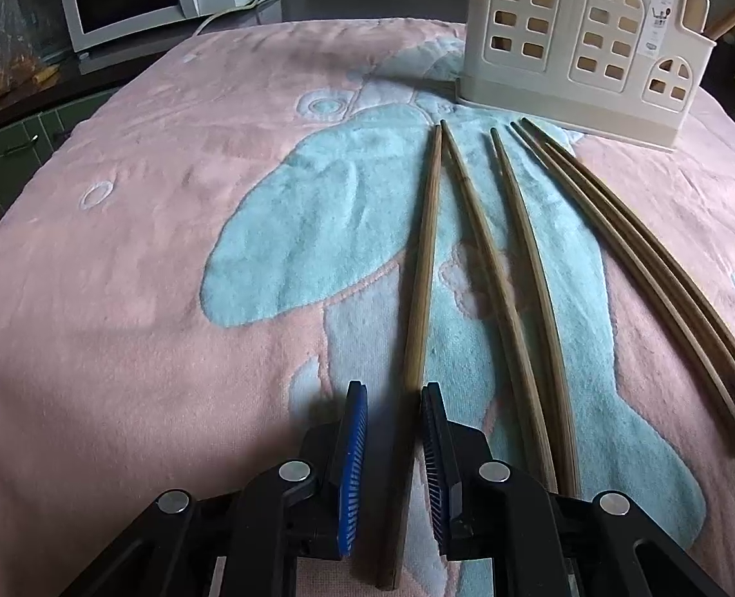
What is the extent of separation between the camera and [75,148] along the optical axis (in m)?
0.252

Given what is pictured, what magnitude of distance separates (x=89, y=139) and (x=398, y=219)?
282 millimetres

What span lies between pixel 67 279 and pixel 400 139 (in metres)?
0.205

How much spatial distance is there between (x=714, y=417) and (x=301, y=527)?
16.5cm

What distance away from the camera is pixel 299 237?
17.5 cm

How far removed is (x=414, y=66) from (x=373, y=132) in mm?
138

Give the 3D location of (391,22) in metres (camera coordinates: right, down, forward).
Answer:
(0.025, -0.356, 0.424)

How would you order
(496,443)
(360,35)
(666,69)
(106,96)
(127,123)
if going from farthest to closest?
(106,96) → (360,35) → (127,123) → (666,69) → (496,443)

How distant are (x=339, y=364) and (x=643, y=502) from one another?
121 mm

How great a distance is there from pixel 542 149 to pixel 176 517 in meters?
0.253

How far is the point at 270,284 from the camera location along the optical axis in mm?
159

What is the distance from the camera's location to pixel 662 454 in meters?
0.109

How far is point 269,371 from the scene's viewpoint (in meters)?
0.136

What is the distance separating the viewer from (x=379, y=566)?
9.7 cm

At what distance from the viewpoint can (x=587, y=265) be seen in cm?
16.5

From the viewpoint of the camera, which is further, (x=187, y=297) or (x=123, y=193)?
(x=123, y=193)

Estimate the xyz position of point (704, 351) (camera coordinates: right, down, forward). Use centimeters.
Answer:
(15.3, 2.5, 13.2)

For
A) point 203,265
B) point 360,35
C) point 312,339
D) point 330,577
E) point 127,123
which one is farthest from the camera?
point 360,35

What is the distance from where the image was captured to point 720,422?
11.2cm

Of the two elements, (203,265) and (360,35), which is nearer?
(203,265)

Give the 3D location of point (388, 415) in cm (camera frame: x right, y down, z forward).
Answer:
(0.6, 3.9, 12.7)

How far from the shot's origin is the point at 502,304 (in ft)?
0.491

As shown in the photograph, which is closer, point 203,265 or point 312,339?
point 312,339
